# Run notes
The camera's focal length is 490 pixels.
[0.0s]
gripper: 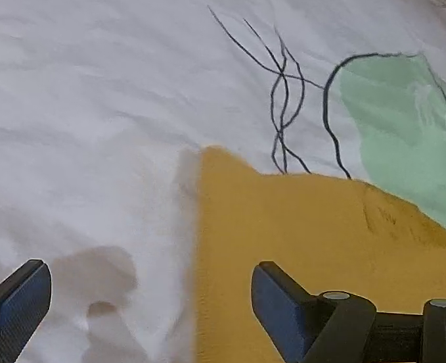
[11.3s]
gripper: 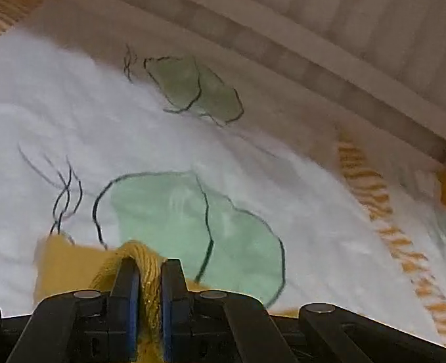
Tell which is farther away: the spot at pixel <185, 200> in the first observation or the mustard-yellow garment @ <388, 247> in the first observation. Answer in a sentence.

The mustard-yellow garment @ <388, 247> in the first observation is deeper.

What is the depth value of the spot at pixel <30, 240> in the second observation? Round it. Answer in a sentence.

It's about 16 in away.

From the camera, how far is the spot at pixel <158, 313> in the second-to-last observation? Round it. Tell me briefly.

8 in from the camera.

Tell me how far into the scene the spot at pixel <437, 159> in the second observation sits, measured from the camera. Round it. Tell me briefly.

Close to 56 in.

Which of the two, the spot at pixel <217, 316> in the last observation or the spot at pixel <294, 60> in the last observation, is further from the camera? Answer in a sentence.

The more distant is the spot at pixel <294, 60> in the last observation.

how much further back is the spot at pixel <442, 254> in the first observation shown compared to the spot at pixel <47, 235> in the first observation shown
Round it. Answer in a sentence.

The spot at pixel <442, 254> in the first observation shown sits 3 in further back.

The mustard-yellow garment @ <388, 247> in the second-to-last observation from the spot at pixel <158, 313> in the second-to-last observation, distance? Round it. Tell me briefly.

6 in or so.

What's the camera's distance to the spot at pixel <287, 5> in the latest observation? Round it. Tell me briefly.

Looks like 48 in.

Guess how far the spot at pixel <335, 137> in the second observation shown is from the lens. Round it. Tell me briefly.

Roughly 46 in.

